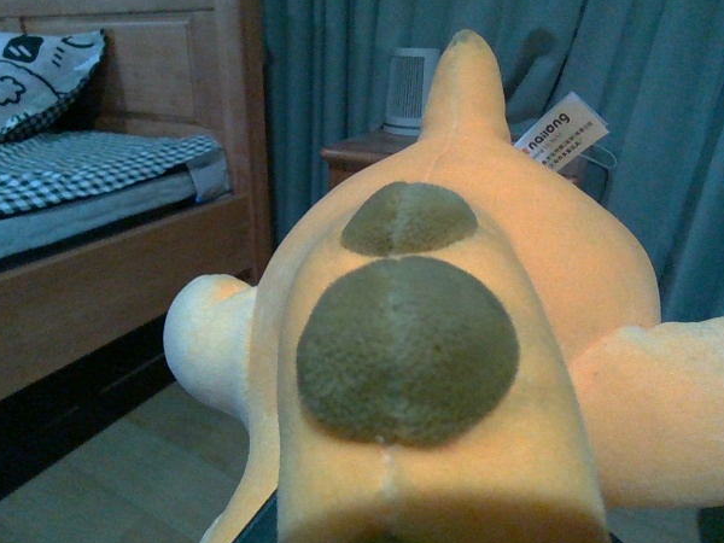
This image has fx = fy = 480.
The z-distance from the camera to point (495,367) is 5.8 cm.
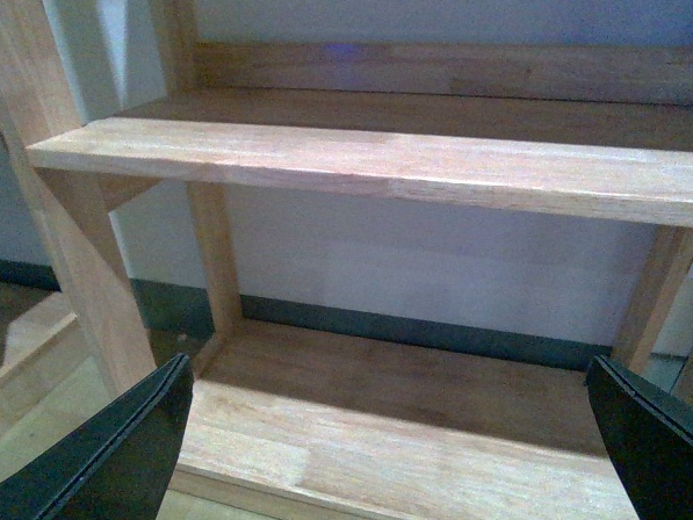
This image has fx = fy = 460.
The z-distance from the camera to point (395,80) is 57.4 cm.
